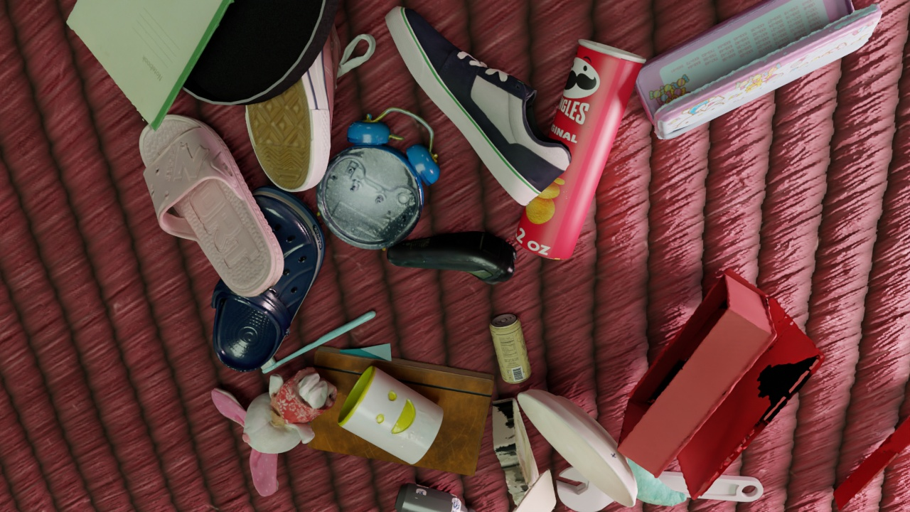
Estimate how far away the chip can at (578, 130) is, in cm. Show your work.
Opposite edges: (612, 46), (542, 256)
Real span parallel to the image plane ~ 23.3 cm
Span in pixels = sqrt((612 - 542)**2 + (256 - 46)**2) = 221 px
Focal length ~ 650 px
Distance from the camera = focal length * real span / span in pixels = 650 * 23.3 / 221 = 68.5 cm
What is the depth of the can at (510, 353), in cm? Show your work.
Opposite edges: (502, 314), (519, 383)
Real span parallel to the image plane ~ 8.8 cm
Span in pixels = sqrt((519 - 502)**2 + (383 - 314)**2) = 71 px
Distance from the camera = focal length * real span / span in pixels = 650 * 8.8 / 71 = 80.6 cm
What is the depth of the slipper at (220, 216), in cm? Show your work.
Opposite edges: (162, 120), (256, 296)
Real span parallel to the image plane ~ 21.3 cm
Span in pixels = sqrt((256 - 162)**2 + (296 - 120)**2) = 200 px
Distance from the camera = focal length * real span / span in pixels = 650 * 21.3 / 200 = 69.2 cm
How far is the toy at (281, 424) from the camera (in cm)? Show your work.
Opposite edges: (216, 388), (269, 496)
Real span parallel to the image plane ~ 15.3 cm
Span in pixels = sqrt((269 - 216)**2 + (496 - 388)**2) = 120 px
Distance from the camera = focal length * real span / span in pixels = 650 * 15.3 / 120 = 82.9 cm
